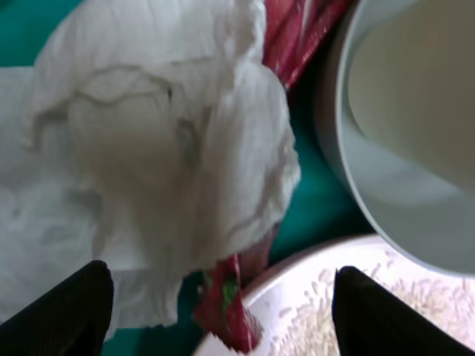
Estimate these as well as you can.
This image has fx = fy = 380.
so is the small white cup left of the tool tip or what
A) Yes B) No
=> B
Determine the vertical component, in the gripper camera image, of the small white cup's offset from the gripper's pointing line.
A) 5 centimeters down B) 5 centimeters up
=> B
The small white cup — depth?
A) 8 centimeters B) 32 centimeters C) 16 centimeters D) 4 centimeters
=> A
